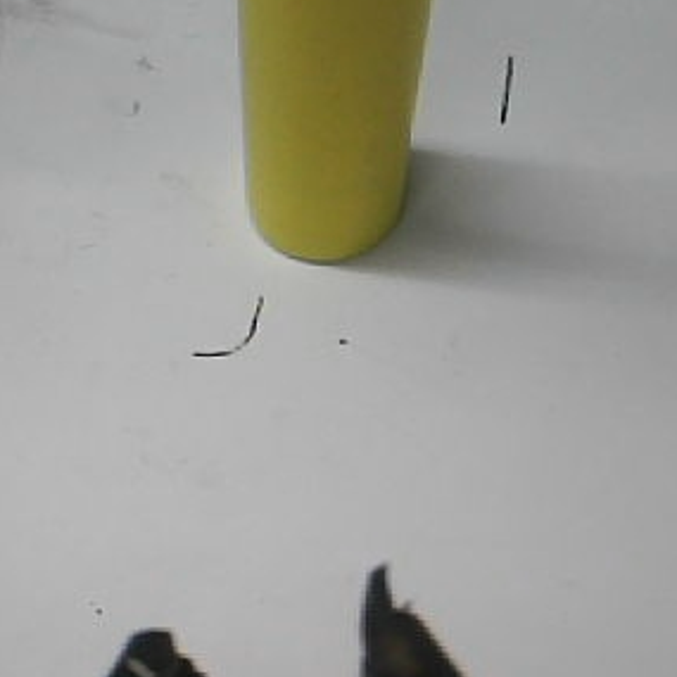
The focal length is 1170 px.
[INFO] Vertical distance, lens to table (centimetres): 37
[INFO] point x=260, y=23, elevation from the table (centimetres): 12
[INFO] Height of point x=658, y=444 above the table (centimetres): 0
